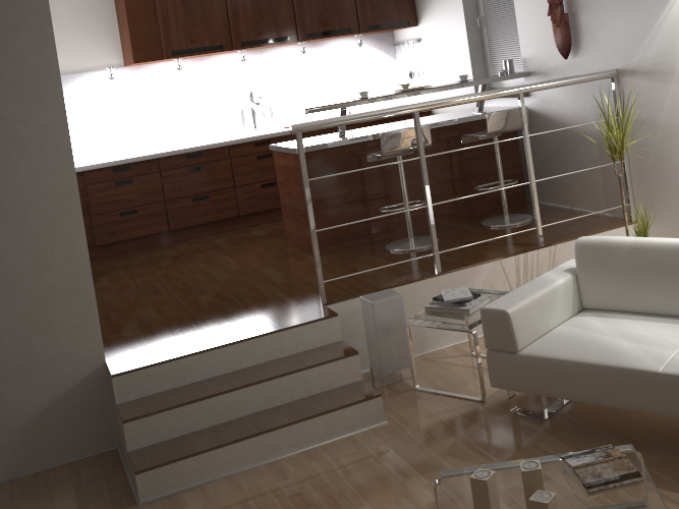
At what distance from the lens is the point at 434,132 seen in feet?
22.3

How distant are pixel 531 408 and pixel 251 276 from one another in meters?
2.39

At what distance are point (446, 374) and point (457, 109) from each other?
353 centimetres

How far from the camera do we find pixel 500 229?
6.45 metres

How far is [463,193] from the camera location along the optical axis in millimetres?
6965

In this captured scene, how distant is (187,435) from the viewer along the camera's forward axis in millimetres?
4598

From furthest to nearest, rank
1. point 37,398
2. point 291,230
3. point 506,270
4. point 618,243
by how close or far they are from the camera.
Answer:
1. point 291,230
2. point 506,270
3. point 37,398
4. point 618,243

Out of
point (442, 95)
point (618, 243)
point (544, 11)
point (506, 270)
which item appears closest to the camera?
point (618, 243)

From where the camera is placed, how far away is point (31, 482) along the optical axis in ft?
15.7

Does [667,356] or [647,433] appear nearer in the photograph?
[667,356]

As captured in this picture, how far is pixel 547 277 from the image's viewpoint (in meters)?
4.60

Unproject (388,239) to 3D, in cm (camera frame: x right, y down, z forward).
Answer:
(36, -11, 672)

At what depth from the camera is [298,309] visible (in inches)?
208

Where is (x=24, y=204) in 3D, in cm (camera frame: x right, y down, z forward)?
(-158, -26, 466)

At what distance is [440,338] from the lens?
5.61m

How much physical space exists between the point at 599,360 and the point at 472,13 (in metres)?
4.43

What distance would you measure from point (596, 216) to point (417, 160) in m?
1.39

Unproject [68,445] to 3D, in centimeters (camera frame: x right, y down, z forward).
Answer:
(-137, 94, 493)

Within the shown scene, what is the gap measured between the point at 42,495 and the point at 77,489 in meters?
0.17

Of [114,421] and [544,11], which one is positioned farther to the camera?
[544,11]

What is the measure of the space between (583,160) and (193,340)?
313 cm

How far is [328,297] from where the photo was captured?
5.42 meters

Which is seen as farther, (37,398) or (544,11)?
(544,11)
